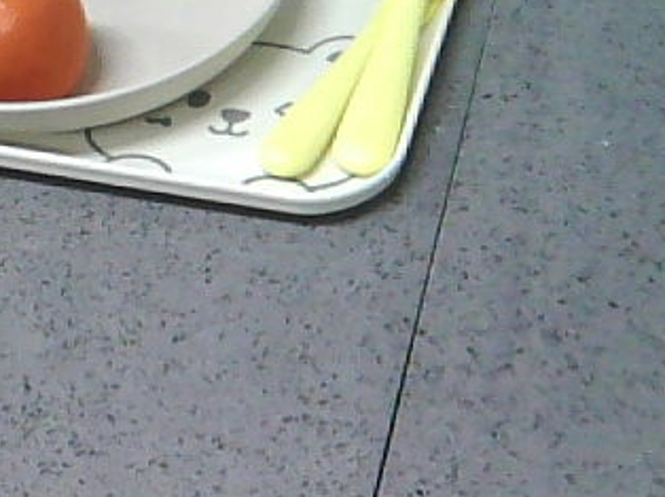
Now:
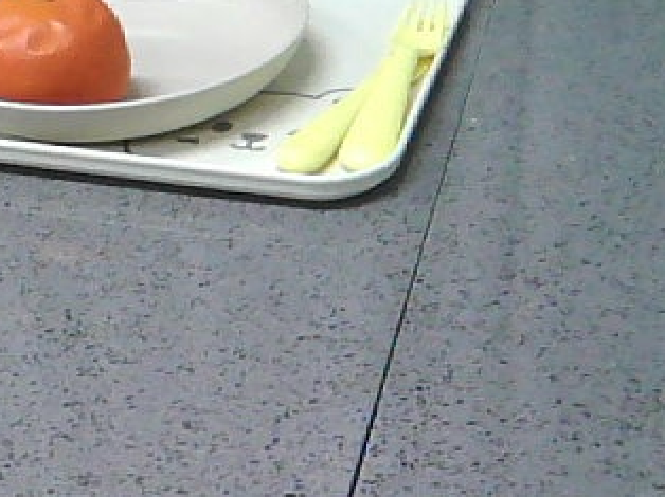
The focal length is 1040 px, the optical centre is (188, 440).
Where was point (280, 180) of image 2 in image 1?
[265, 194]
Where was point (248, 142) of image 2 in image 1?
[229, 124]
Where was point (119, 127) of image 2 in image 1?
[77, 120]
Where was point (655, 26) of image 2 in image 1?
out of view
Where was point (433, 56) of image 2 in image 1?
out of view
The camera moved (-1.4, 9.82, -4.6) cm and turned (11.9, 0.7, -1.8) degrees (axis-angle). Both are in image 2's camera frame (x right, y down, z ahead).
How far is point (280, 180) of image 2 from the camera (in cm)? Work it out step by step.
Match in image 1: (265, 194)
Lens distortion: small
Without the rotation = (265, 194) rotated by (-11.9, -0.7, 1.8) degrees = (254, 417)
Parallax in y = 417 − 180 = 237 px
Pixels from centre = 417 − 440 = -23 px
Depth = (focal length × move down − pixels from centre × move ahead) / parallax = (1040 × 9.82 − (-23) × (-4.6)) / 237 = (10212.8 − 105.8) / 237 = 10107 / 237 = 42.6 cm
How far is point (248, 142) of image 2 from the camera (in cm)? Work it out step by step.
Match in image 1: (229, 124)
Lens distortion: small
Without the rotation = (229, 124) rotated by (-11.9, -0.7, 1.8) degrees = (221, 350)
Parallax in y = 350 − 142 = 208 px
Pixels from centre = 350 − 440 = -90 px
Depth = (focal length × move down − pixels from centre × move ahead) / parallax = (1040 × 9.82 − (-90) × (-4.6)) / 208 = (10212.8 − 414) / 208 = 9798.8 / 208 = 47.1 cm
